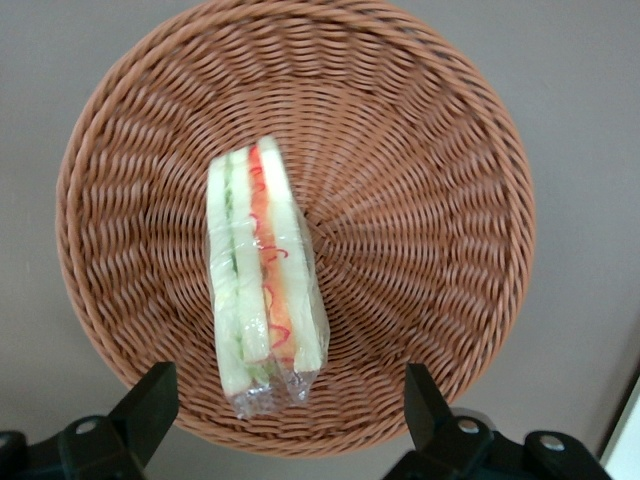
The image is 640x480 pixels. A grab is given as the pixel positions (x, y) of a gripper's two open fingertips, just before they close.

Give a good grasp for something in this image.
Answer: [[197, 301], [329, 277]]

